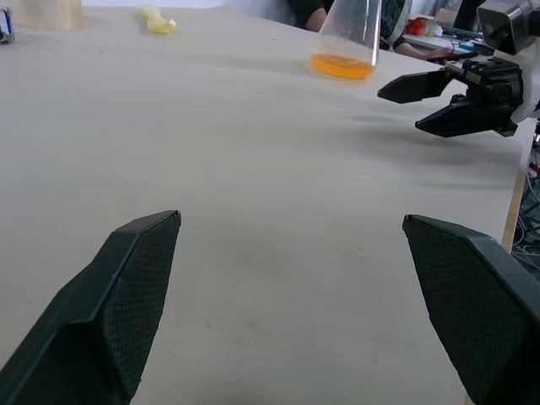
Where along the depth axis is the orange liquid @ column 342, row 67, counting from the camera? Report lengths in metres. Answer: 0.47 m.
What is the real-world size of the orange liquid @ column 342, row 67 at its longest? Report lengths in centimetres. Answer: 9 cm.
